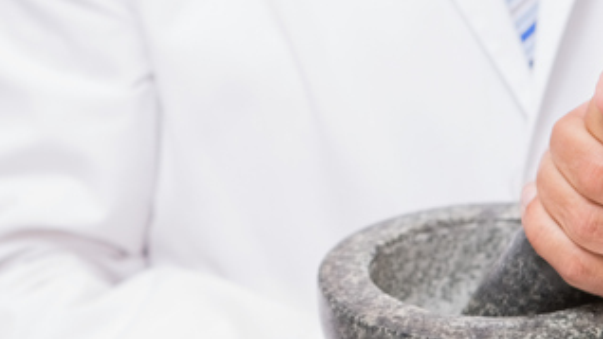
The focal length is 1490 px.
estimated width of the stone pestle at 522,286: 3.8 cm
